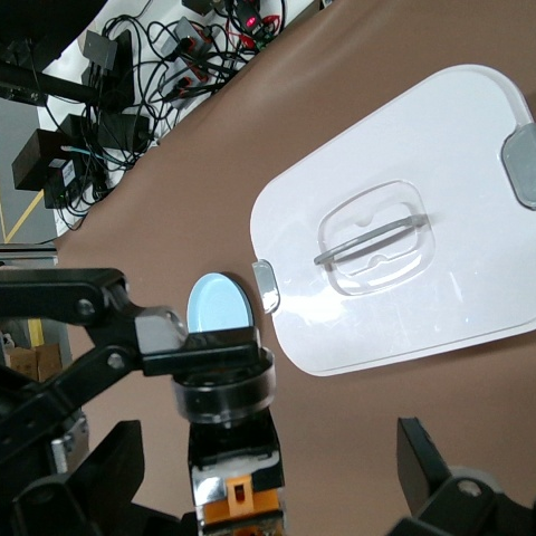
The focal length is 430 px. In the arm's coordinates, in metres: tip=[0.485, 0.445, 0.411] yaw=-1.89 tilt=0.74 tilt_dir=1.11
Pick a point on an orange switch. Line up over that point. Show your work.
Orange switch: at (239, 506)
Spot straight below the gripper: (270, 427)
Error right in the picture ≈ 0.001 m
Error up in the picture ≈ -0.023 m
Picture right, in the arm's axes = (cos(yaw), sin(yaw)) = (cos(-1.89), sin(-1.89)) = (-0.314, -0.949)
Picture up, in the arm's axes = (-sin(yaw), cos(yaw)) = (0.949, -0.314)
Move = error right · picture right + error up · picture up = 0.001 · (-0.314, -0.949) + (-0.023) · (0.949, -0.314) = (-0.022, 0.006) m
New position = tip + move = (0.485, 0.445) + (-0.022, 0.006) = (0.463, 0.451) m
Distance to move = √((-0.022)² + 0.006²) = 0.023 m
Lined up before the move (within 0.02 m)? 0.023 ≥ 0.02, so no
